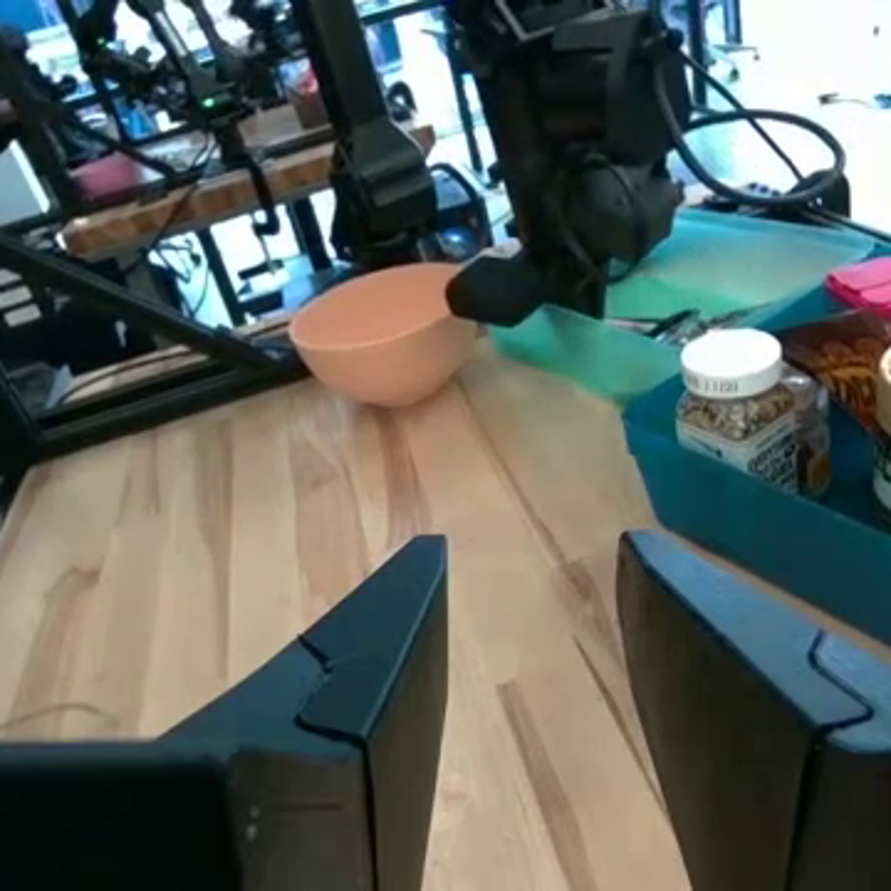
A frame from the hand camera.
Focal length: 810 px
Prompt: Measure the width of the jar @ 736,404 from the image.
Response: around 2.1 inches

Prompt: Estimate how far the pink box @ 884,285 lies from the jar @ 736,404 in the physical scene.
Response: around 6.0 inches

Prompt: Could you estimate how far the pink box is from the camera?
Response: around 17.4 inches

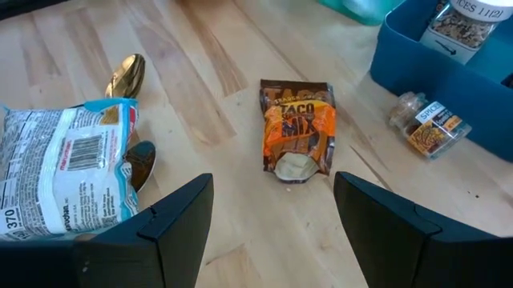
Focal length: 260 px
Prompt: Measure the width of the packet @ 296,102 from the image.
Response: around 2.5 inches

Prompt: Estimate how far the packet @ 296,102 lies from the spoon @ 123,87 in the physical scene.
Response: around 7.1 inches

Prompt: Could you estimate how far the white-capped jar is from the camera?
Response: around 7.9 inches

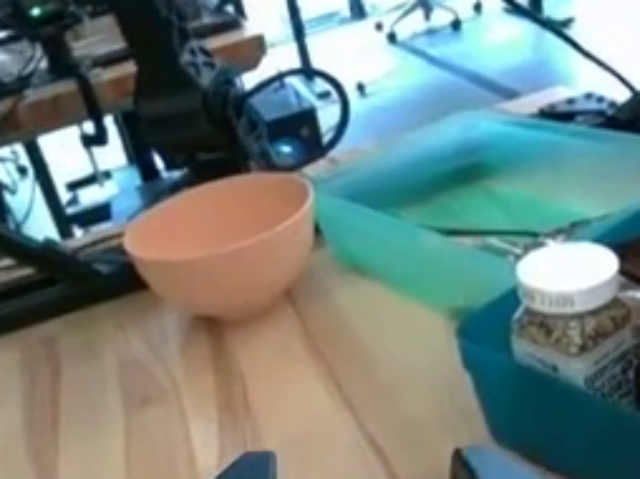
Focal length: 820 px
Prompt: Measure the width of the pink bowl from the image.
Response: around 5.0 inches

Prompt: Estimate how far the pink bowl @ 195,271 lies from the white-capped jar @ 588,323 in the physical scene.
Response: around 12.0 inches

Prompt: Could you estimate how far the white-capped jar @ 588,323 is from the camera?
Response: around 14.2 inches

